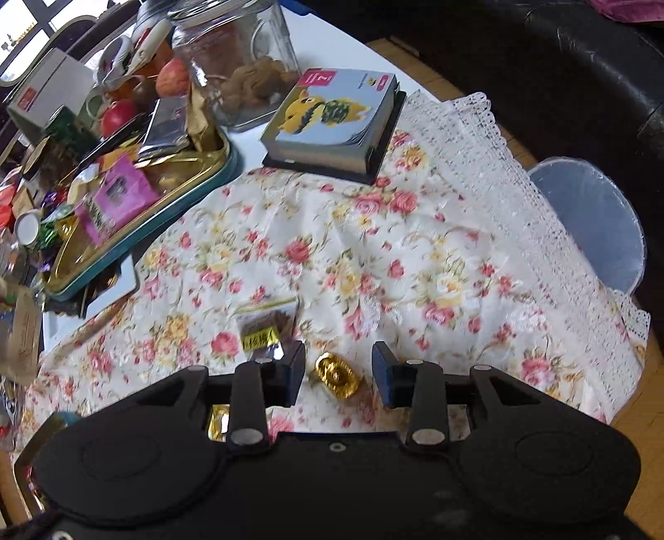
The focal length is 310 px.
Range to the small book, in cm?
27.8 cm
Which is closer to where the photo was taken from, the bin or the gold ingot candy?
the gold ingot candy
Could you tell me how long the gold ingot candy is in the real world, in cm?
3.9 cm
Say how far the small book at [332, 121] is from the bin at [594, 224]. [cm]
37.3 cm
